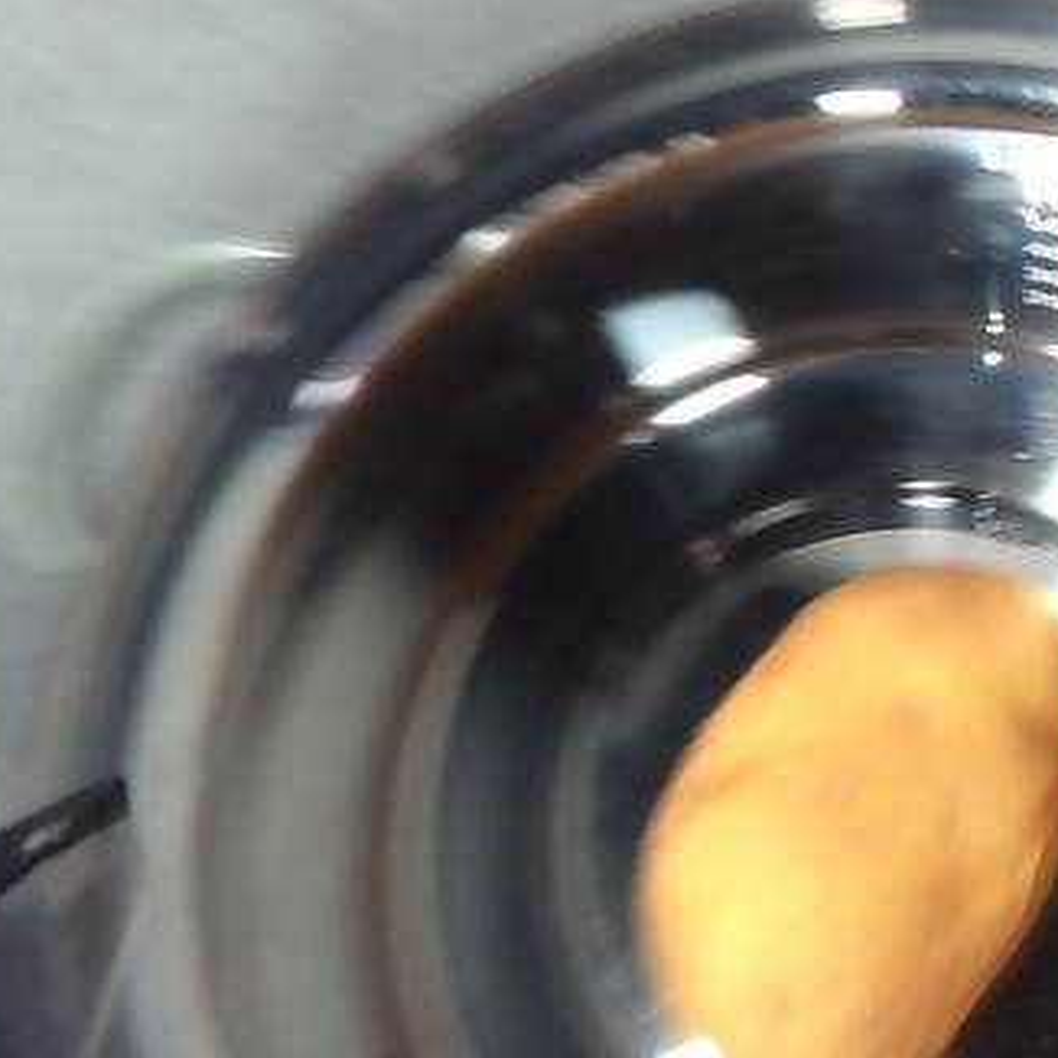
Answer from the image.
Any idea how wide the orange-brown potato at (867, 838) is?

5.8 centimeters

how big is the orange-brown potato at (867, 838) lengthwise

8.8 centimeters

